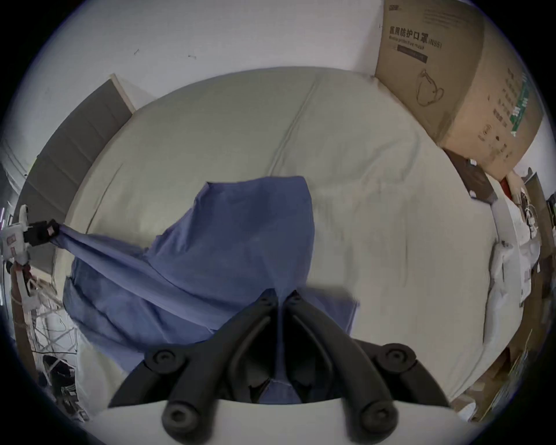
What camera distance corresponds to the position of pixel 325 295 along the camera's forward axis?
6.45 inches

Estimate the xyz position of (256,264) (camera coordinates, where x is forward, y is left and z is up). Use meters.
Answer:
(0.183, 0.025, -0.047)

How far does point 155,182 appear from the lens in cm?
26.5

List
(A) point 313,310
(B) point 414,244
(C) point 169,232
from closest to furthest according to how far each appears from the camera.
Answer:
(A) point 313,310 < (B) point 414,244 < (C) point 169,232

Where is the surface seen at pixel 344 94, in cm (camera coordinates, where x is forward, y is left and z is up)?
(36.3, -19.6, 37.9)

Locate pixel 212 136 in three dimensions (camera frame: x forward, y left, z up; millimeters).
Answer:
(304, 141, 186)

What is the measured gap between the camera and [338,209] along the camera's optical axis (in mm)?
205

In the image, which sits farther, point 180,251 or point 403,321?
point 180,251

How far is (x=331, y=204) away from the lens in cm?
20.9

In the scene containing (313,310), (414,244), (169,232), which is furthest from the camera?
(169,232)

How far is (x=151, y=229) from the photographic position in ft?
0.717

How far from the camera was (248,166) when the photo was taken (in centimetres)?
25.1

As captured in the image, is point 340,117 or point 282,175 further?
point 340,117

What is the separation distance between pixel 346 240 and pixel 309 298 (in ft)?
0.267

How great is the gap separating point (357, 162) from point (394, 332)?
0.251 metres

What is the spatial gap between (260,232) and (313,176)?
0.111 m

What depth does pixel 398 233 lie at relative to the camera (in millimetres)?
184

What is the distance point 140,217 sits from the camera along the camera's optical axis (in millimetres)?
233

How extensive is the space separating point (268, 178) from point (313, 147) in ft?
0.330

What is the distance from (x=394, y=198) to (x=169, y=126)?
1.947 ft

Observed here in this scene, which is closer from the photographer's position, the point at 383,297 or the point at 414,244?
the point at 383,297

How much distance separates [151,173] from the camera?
0.924ft

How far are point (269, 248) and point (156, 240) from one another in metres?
0.174
